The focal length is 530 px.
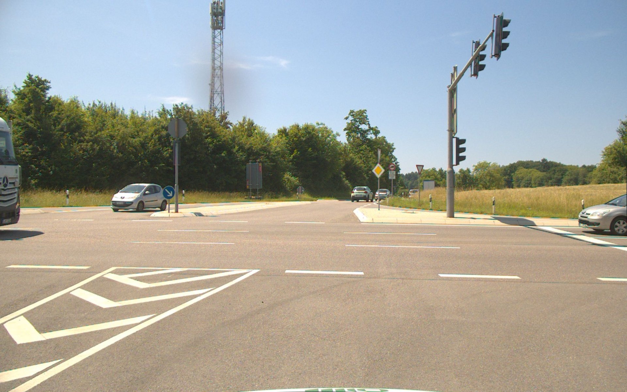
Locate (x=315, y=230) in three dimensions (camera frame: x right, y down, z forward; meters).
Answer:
(-0.09, 1.23, 18.07)

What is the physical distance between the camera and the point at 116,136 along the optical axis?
5420cm

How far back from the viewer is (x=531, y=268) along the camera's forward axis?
10.8 metres

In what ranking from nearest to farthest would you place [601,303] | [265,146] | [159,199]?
[601,303] < [159,199] < [265,146]

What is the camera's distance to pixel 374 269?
10.4 metres

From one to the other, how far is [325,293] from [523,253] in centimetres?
711

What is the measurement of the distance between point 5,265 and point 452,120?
718 inches

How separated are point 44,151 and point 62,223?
34361 millimetres

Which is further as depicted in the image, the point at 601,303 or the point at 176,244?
the point at 176,244

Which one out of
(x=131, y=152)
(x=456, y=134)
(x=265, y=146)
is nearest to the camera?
(x=456, y=134)

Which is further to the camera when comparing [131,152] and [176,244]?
[131,152]

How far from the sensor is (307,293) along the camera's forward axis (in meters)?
7.87

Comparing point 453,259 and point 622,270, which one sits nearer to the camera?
point 622,270

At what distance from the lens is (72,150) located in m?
50.9

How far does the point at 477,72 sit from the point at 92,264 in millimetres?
14682

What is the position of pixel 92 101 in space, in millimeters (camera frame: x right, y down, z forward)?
(-25916, -10002, 60550)

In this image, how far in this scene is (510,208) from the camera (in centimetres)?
3225

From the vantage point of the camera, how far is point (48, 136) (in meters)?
50.3

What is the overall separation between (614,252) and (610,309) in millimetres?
7344

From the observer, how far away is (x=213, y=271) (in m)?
9.76

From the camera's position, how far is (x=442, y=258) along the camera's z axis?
12.0 m

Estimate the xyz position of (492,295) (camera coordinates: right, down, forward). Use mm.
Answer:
(2647, 1486, 8026)

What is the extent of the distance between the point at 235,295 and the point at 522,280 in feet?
16.8
